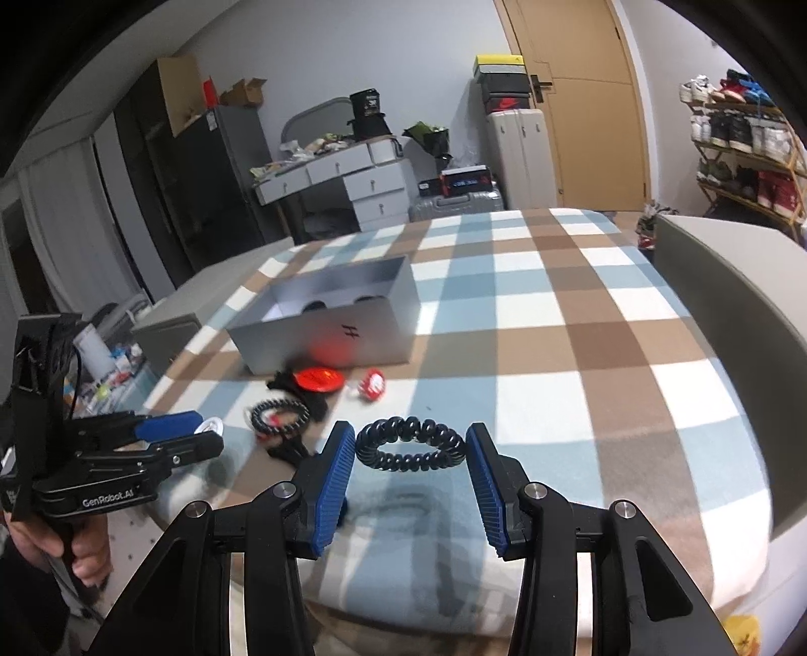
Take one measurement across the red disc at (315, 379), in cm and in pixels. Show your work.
Physical size ≈ 4.3 cm
Opposite edges: (295, 379), (344, 379)
Apparent size = 344 − 295 = 49 px
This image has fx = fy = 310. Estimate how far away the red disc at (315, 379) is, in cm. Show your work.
Distance from the camera = focal length × physical size ÷ apparent size = 310 × 4.3 ÷ 49 = 27.2 cm
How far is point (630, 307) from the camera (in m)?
0.250
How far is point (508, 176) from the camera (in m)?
1.377
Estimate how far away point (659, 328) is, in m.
0.216
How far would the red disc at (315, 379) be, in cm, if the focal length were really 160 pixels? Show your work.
Distance from the camera = focal length × physical size ÷ apparent size = 160 × 4.3 ÷ 49 = 14.0 cm
